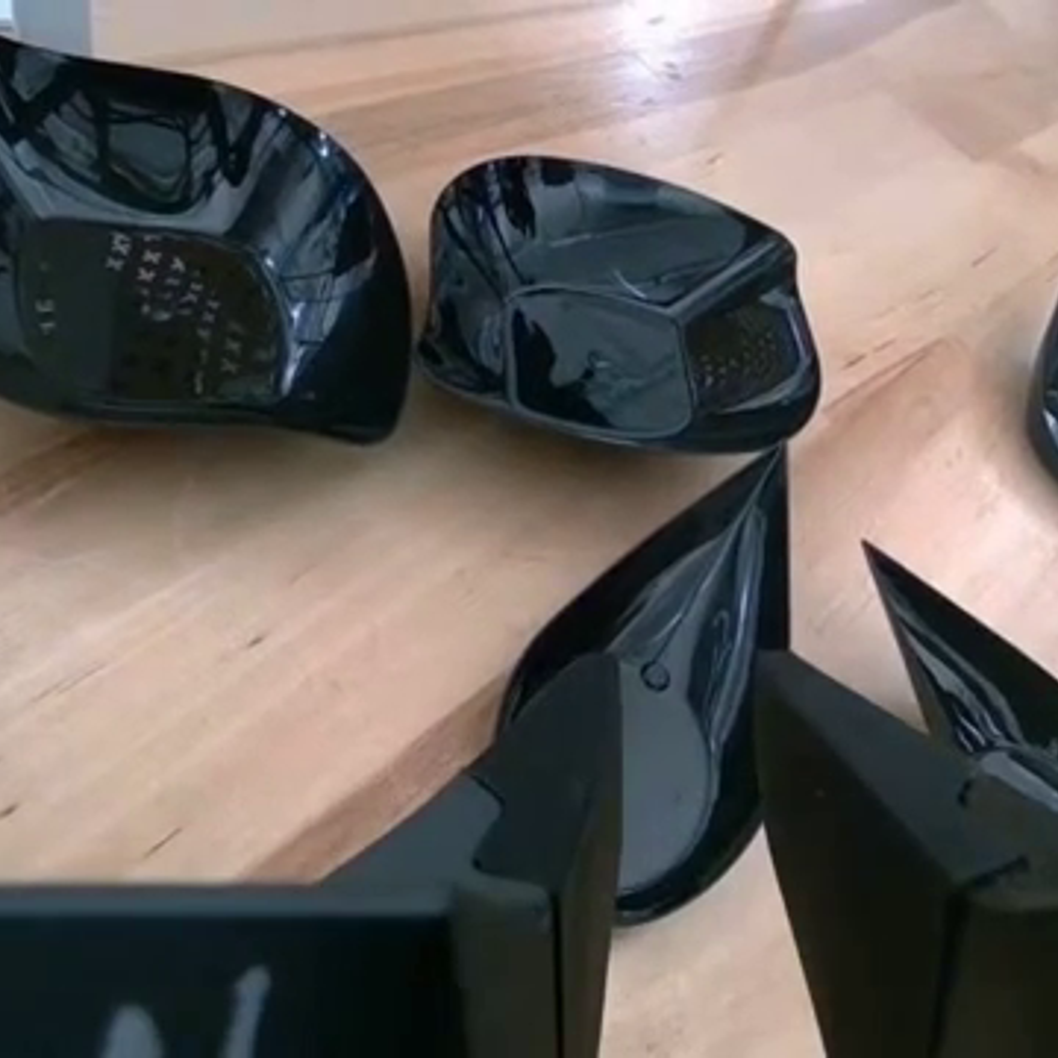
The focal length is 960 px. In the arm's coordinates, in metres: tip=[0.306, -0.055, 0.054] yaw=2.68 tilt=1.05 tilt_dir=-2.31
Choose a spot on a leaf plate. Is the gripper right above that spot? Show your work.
Leaf plate: pixel (671, 648)
Where the gripper would land: (504, 863)
Gap right in the picture: about 0.025 m
Gap up in the picture: about 0.038 m
Picture right, in the arm's axes = (cos(yaw), sin(yaw)) = (cos(2.68), sin(2.68)) = (-0.895, 0.445)
Picture up, in the arm's axes = (-sin(yaw), cos(yaw)) = (-0.445, -0.895)
Move = gap right * picture right + gap up * picture up = 0.025 * (-0.895, 0.445) + 0.038 * (-0.445, -0.895) = (-0.039, -0.023) m
New position = tip + move = (0.306, -0.055) + (-0.039, -0.023) = (0.267, -0.078) m
Length of the move = sqrt((-0.039)^2 + (-0.023)^2) = 0.045 m
Lined up (within 0.02 m)? 0.045 >= 0.02, so no
